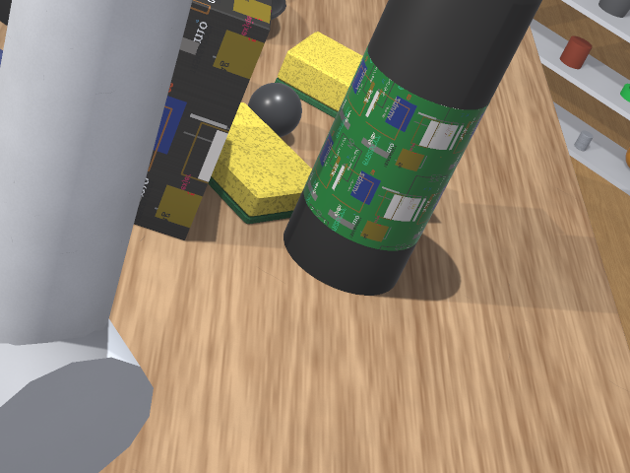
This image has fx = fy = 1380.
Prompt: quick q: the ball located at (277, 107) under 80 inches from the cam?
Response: yes

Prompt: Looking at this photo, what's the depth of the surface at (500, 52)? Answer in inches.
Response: approximately 33.7 inches

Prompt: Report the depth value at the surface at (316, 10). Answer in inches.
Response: approximately 52.1 inches

